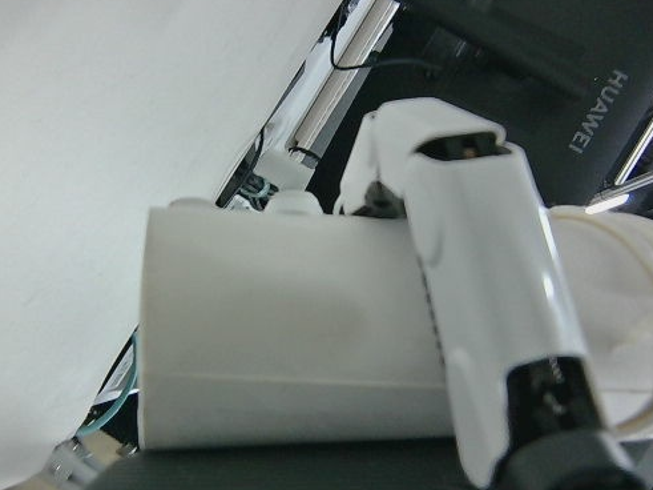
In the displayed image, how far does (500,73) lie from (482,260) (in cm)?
73.7

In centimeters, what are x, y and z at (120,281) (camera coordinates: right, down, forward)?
(-15.9, 2.8, 46.9)

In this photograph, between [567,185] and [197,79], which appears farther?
[567,185]

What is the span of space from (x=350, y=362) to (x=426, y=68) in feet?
2.39

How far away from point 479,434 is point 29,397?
430 millimetres

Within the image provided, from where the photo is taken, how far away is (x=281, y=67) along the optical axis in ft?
1.74

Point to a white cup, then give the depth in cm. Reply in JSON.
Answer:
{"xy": [285, 333], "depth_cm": 11.3}

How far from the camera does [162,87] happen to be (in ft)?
1.17

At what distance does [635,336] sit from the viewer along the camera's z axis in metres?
0.12

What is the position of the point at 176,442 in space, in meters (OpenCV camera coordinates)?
(-0.027, 0.036, 0.110)

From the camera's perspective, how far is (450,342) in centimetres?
8.7

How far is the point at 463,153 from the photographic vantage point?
0.10 m

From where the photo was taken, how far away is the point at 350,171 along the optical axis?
138mm

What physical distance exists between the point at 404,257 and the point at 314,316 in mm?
23

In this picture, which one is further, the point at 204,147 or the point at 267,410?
the point at 204,147

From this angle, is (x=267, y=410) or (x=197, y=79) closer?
(x=267, y=410)

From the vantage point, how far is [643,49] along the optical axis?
743 millimetres

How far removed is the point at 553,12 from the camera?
0.76 m
